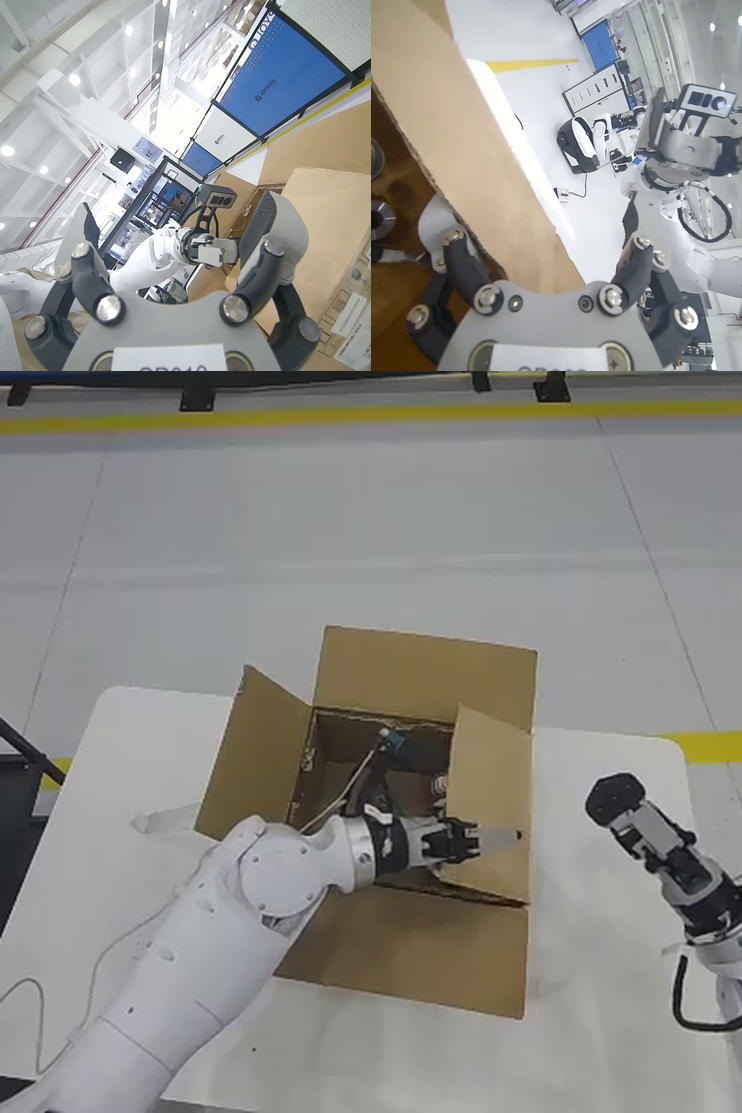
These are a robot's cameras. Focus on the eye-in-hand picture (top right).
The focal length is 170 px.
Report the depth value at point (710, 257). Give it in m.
Estimated at 0.39 m.
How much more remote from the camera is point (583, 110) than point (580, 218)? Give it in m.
by 0.52 m
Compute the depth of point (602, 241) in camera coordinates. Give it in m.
2.45 m, roughly.
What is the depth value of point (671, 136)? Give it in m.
That's 0.19 m.
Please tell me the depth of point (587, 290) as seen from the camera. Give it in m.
Its depth is about 0.06 m.
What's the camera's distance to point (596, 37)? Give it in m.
Looks like 4.57 m.
